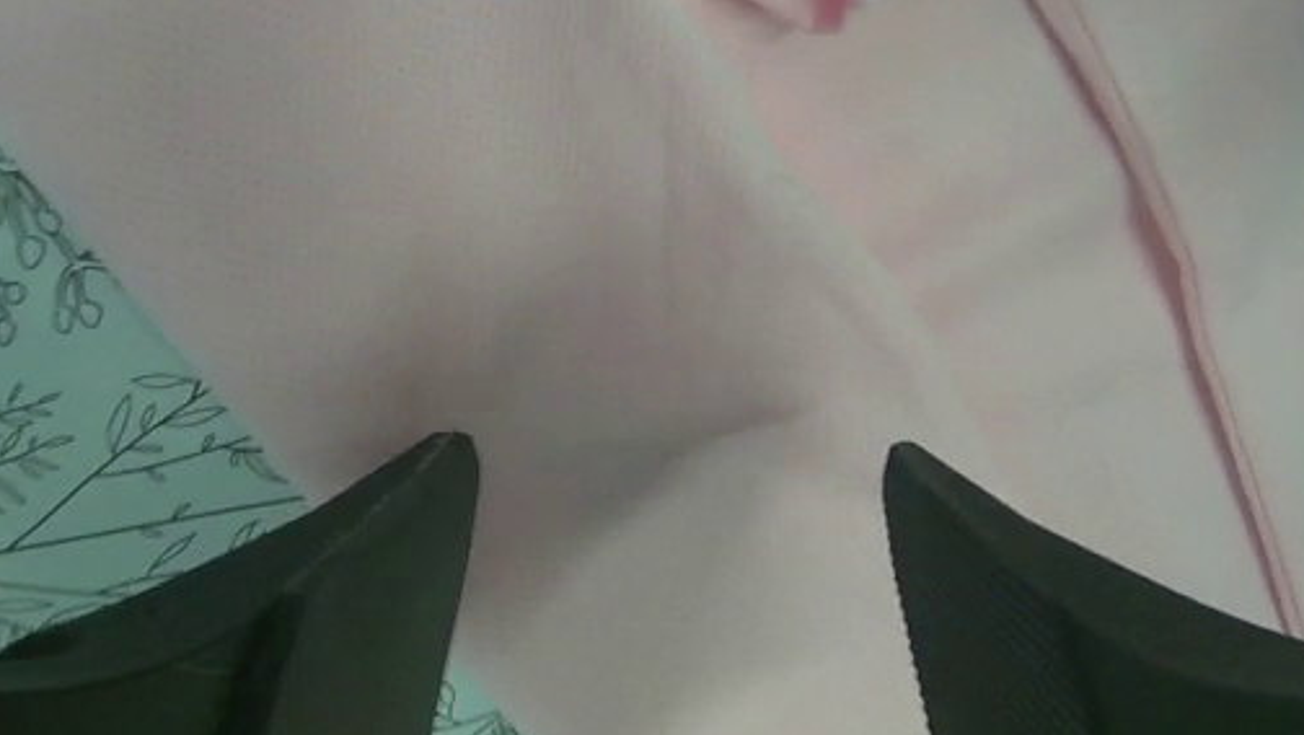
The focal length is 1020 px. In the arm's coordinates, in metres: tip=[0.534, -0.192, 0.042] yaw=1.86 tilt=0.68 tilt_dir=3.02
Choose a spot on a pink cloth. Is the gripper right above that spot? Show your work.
Pink cloth: pixel (394, 29)
Going straight down, the gripper lands at: (633, 414)
Gap right in the picture ≈ -0.034 m
Gap up in the picture ≈ 0.060 m
Picture right, in the arm's axes = (cos(yaw), sin(yaw)) = (cos(1.86), sin(1.86)) = (-0.285, 0.958)
Picture up, in the arm's axes = (-sin(yaw), cos(yaw)) = (-0.958, -0.285)
Move = gap right × picture right + gap up × picture up = -0.034 × (-0.285, 0.958) + 0.060 × (-0.958, -0.285) = (-0.048, -0.050) m
New position = tip + move = (0.534, -0.192) + (-0.048, -0.050) = (0.486, -0.242) m
Distance to move = √((-0.048)² + (-0.050)²) = 0.069 m
Lined up (within 0.02 m)? 0.069 ≥ 0.02, so no
